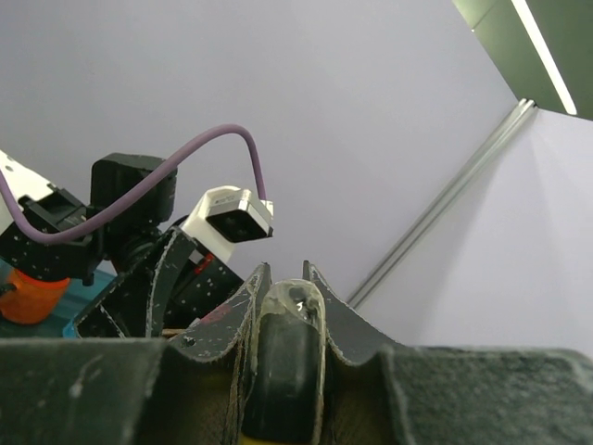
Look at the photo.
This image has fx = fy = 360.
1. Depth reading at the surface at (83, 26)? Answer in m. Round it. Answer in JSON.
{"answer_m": 0.55}
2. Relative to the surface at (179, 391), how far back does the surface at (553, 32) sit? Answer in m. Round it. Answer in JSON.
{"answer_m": 2.56}
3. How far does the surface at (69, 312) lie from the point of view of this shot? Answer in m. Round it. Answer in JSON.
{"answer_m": 0.70}
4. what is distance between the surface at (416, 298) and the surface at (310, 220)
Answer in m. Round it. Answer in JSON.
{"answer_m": 0.32}
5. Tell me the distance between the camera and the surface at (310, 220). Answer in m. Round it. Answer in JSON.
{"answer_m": 0.83}
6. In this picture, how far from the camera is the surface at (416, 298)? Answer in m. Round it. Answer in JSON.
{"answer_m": 0.86}
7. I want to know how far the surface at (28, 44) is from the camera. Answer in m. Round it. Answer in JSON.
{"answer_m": 0.55}
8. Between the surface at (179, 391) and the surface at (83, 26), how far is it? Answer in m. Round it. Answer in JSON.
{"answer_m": 0.68}
